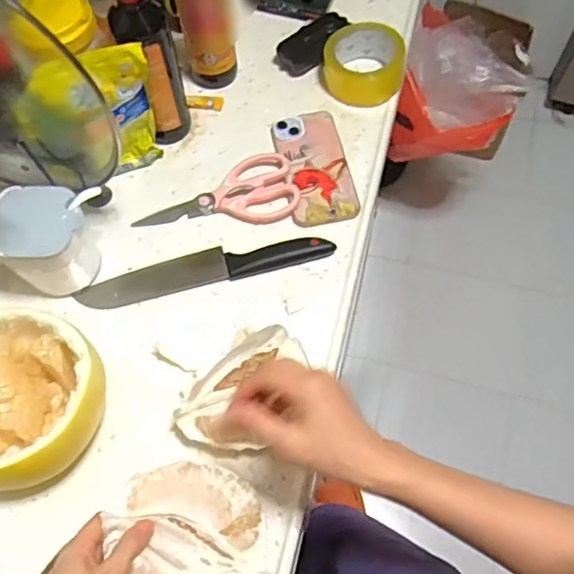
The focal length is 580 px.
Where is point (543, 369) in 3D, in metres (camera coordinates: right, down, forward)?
(0.713, 0.229, 1.621)

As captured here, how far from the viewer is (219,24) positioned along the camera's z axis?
71.8cm

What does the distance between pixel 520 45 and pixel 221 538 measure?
1.489m

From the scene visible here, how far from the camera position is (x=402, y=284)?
1.630 meters

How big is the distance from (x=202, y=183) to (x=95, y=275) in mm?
168

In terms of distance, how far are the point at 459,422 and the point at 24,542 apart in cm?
120.7

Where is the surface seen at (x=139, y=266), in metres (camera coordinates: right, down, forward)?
(-0.167, -0.024, 0.662)

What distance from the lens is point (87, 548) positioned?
452 millimetres

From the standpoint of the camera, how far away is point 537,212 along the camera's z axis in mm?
1721

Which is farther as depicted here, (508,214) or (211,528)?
(508,214)

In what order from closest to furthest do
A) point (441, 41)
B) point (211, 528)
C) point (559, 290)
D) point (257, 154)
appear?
point (211, 528) < point (257, 154) < point (441, 41) < point (559, 290)

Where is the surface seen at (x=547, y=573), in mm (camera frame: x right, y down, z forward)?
(168, 185, 377)

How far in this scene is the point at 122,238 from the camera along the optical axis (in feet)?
2.215

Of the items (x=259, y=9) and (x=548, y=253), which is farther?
(x=548, y=253)

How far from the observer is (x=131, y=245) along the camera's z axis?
0.671 metres

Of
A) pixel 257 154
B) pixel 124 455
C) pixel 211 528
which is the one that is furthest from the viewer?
pixel 257 154

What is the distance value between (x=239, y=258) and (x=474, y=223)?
1.266 m

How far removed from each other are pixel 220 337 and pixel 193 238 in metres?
0.127

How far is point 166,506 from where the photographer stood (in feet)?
1.568

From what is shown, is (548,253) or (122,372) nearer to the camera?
(122,372)

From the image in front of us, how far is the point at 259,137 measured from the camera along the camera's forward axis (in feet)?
2.416

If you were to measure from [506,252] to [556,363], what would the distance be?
0.343 meters

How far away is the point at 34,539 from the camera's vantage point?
0.540 m
